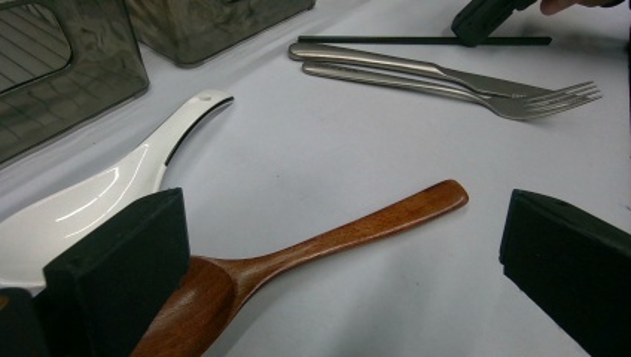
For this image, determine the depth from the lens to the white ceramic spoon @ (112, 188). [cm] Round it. 14 centimetres.
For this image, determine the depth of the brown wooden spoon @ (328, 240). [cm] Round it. 14 centimetres.
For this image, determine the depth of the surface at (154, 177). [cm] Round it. 14 centimetres.
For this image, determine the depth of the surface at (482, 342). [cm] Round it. 13 centimetres.
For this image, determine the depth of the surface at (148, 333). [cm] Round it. 9 centimetres.
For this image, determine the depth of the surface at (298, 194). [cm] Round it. 16 centimetres.
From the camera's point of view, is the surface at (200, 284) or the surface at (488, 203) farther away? The surface at (488, 203).
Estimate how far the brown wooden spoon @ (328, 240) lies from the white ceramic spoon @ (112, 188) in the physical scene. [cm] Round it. 9 centimetres.
